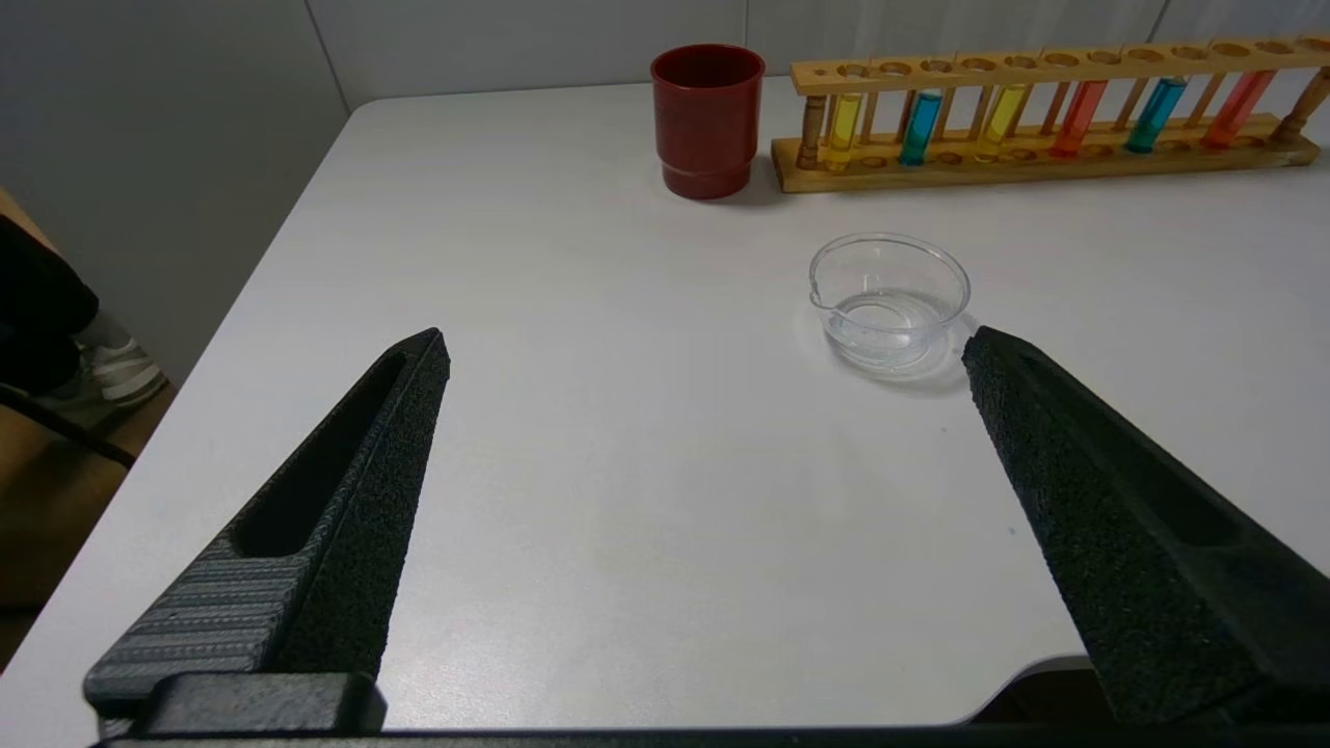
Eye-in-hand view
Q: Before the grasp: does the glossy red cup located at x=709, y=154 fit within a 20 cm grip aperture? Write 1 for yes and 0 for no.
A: 1
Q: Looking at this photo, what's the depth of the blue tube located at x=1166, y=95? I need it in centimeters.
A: 46.0 cm
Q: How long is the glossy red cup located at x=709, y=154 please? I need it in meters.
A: 0.114 m
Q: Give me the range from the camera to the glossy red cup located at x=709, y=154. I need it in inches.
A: 19.1 in
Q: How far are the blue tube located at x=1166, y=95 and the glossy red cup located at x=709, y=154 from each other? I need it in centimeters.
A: 31.8 cm
